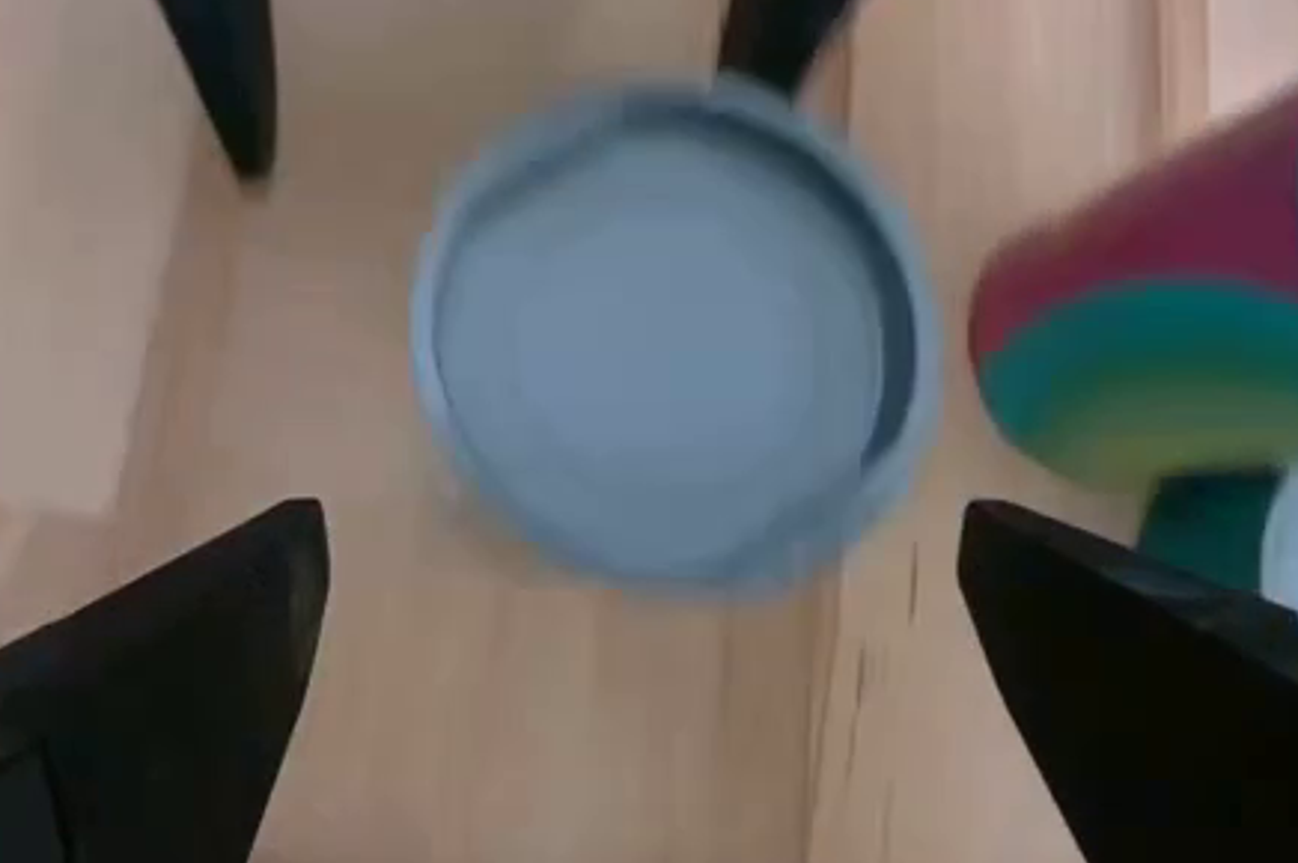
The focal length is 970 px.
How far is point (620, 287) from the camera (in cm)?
12.3
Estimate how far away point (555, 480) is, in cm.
11.5
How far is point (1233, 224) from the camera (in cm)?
14.4
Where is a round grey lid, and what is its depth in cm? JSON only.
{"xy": [671, 290], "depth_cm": 12.4}
